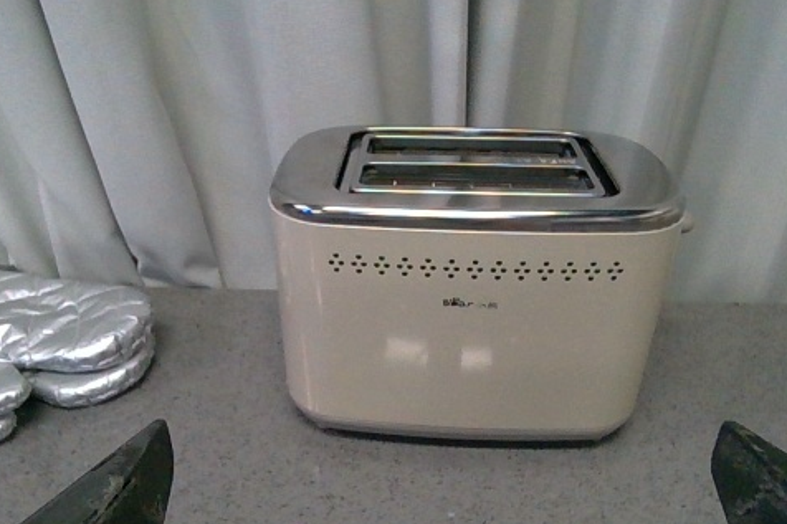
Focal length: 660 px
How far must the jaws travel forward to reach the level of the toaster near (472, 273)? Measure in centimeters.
It's 26 centimeters.
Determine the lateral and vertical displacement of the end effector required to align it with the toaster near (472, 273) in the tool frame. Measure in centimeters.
Go 5 centimeters right and 11 centimeters down.
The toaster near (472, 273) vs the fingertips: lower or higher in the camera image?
In the camera image, the toaster near (472, 273) appears higher than the fingertips.
